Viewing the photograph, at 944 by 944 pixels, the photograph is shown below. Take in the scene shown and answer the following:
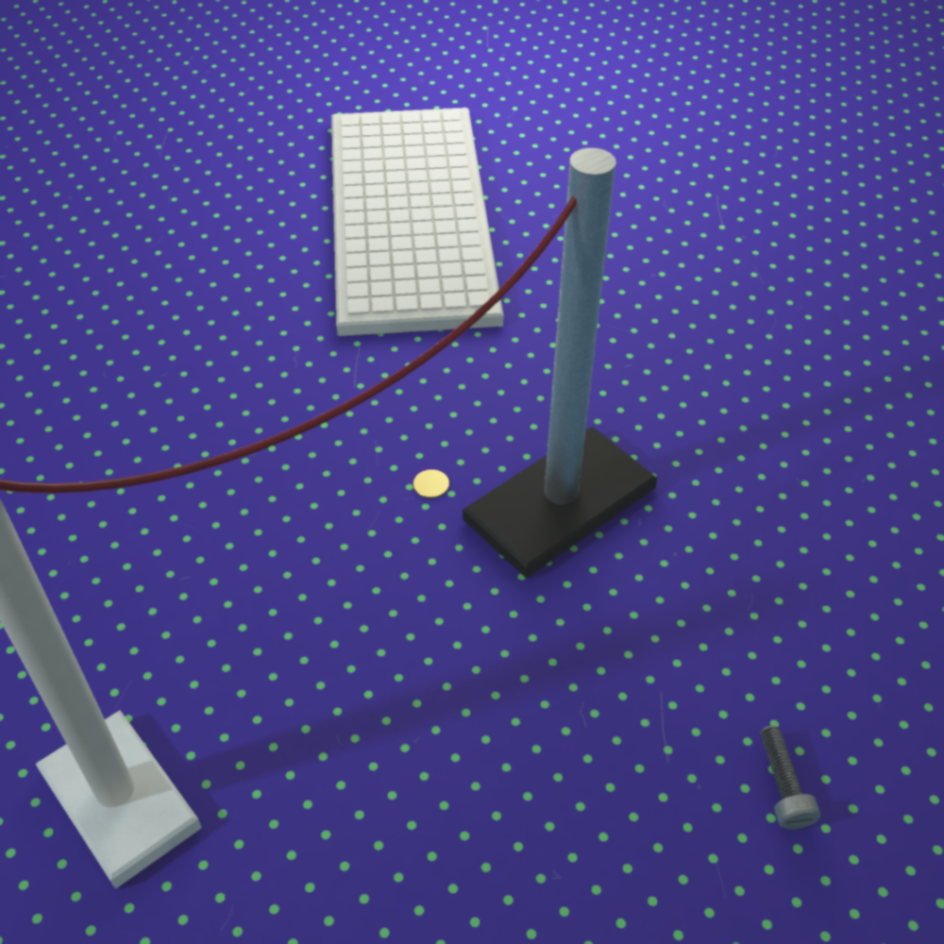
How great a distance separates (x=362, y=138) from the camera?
1060 mm

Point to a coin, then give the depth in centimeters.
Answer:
(430, 483), 79.8 centimeters

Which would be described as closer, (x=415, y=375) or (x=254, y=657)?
(x=254, y=657)

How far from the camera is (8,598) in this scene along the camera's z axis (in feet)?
1.57

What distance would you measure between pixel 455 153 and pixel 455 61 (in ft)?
0.63

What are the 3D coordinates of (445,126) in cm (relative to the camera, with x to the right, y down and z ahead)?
(-2.5, -32.0, 106.8)

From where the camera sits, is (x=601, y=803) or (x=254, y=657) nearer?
(x=601, y=803)

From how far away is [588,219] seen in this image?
23.47 inches

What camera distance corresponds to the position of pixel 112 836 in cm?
61.5

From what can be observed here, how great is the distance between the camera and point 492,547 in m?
0.76

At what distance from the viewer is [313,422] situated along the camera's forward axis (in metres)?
0.56

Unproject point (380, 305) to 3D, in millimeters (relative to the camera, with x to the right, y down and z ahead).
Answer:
(-71, -130, 900)

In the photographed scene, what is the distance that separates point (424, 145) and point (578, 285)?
477mm

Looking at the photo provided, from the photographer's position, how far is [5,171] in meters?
1.05

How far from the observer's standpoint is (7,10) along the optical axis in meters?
1.25

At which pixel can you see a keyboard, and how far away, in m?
(410, 224), 0.974 m

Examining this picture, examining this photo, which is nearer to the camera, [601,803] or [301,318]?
[601,803]

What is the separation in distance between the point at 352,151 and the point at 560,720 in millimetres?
589

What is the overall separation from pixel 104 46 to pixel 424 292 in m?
0.54
